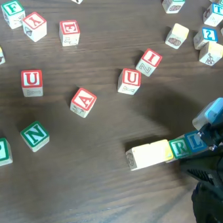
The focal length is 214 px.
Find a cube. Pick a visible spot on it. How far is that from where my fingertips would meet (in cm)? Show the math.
Where the fingertips would meet: pixel (85, 194), depth ≈ 9.5 cm
Cube: pixel (82, 102), depth ≈ 31.5 cm
Ahead = object depth − fingertip depth = 31.5 − 9.5 = 22.0 cm
Right of the fingertips ≈ -0.6 cm
Down from the fingertips ≈ -5.7 cm
Straight-line distance = √(ahead² + right² + down²) = √(22.0² + (-0.6)² + (-5.7)²) = 22.7 cm
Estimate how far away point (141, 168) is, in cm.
32.7
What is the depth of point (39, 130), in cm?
29.1
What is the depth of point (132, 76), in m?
0.347
